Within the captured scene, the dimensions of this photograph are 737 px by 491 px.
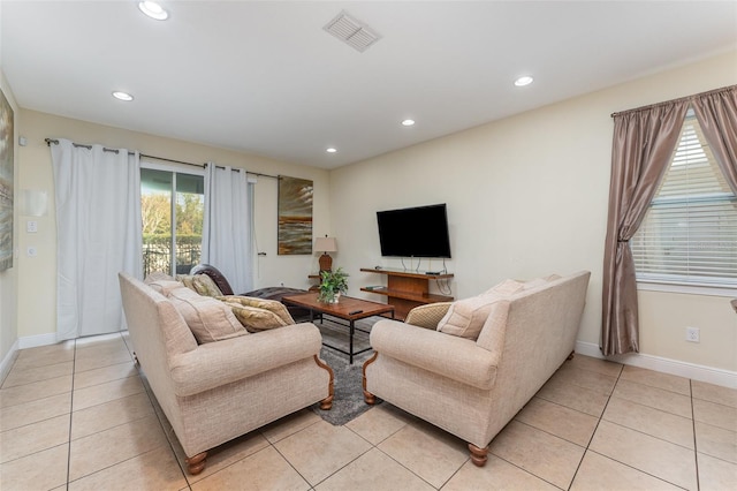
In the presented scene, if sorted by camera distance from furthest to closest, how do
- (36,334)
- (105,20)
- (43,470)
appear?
(36,334), (105,20), (43,470)

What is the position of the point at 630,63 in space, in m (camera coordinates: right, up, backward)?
(2.14, 1.48, -2.53)

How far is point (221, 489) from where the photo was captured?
1423 mm

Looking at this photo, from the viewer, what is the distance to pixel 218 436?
62.0 inches

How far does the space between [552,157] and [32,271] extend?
5692mm

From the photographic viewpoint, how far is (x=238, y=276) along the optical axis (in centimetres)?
479

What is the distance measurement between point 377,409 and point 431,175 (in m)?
3.18

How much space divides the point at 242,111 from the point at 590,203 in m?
3.71

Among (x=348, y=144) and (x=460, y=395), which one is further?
(x=348, y=144)

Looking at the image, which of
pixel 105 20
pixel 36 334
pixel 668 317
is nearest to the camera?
pixel 105 20

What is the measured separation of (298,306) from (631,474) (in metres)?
2.85

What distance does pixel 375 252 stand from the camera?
5180 mm

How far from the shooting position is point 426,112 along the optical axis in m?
3.43

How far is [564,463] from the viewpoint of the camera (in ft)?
5.21

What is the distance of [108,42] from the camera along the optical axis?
2.22 m

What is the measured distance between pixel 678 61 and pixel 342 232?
4.64 meters

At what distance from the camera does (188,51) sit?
7.66ft

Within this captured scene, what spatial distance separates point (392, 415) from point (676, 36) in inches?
130

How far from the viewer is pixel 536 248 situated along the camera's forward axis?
337cm

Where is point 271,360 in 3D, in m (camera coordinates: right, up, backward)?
(-0.53, -0.63, -1.70)

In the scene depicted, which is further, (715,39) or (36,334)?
(36,334)

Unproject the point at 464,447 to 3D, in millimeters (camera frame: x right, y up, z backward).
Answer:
(530, -1114, -1708)
